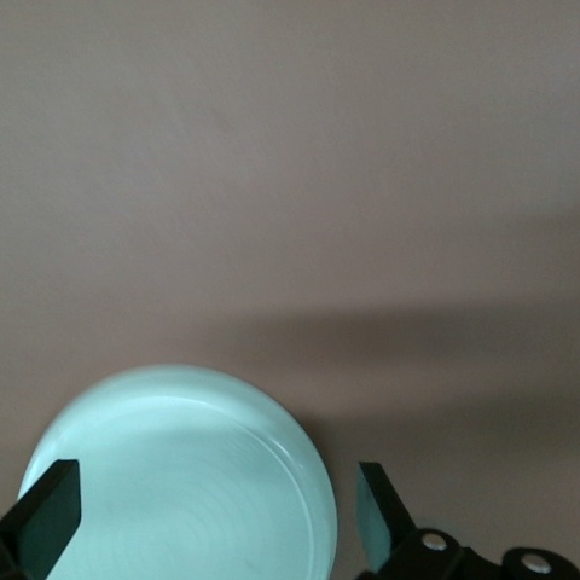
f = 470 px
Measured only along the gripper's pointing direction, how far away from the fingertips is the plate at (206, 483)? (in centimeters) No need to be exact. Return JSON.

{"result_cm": 6}

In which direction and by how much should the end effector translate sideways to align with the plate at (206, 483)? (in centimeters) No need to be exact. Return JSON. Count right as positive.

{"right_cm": -1}

